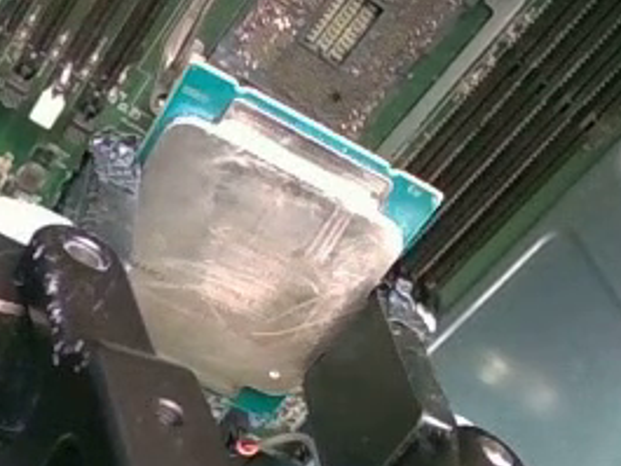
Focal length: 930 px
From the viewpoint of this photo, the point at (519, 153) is 0.29 meters away.
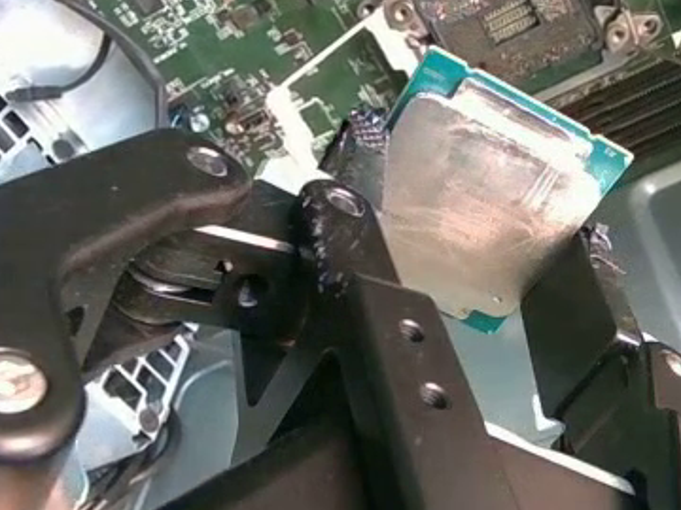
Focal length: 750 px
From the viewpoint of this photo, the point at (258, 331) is 0.11 meters away.
